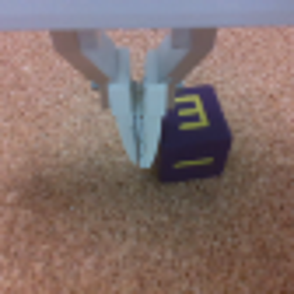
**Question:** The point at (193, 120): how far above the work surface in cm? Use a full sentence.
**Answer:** Relative to the work surface, the height of the point at (193, 120) is 3.8 cm.

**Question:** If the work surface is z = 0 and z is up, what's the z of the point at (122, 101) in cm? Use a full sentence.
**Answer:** Measured up from the work surface, the point at (122, 101) is at 1.7 cm.

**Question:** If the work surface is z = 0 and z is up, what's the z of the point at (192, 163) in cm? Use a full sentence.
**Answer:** Measured up from the work surface, the point at (192, 163) is at 1.9 cm.

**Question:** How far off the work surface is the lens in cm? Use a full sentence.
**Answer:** The camera is 17.2 cm above the work surface.

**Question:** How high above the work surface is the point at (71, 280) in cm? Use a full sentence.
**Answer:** Relative to the work surface, the height of the point at (71, 280) is 0.0 cm.

